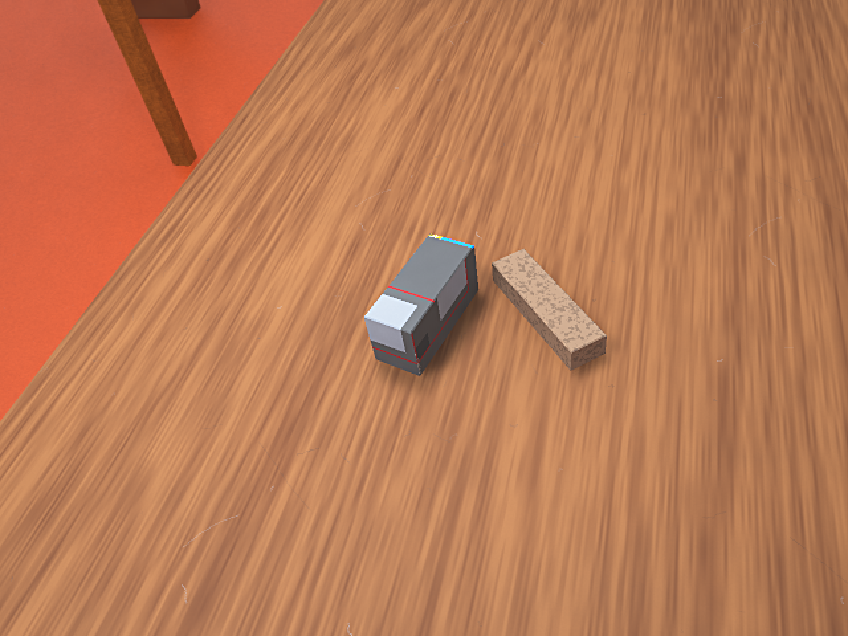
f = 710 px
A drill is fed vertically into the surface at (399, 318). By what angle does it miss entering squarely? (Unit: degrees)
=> 0
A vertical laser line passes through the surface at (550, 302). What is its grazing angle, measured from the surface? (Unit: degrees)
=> 90
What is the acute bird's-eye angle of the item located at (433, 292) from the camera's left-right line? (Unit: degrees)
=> 60
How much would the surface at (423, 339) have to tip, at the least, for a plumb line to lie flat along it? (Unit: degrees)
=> 0
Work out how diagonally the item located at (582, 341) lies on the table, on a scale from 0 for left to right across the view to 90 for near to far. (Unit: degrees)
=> 63
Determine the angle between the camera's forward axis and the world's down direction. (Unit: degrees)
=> 43
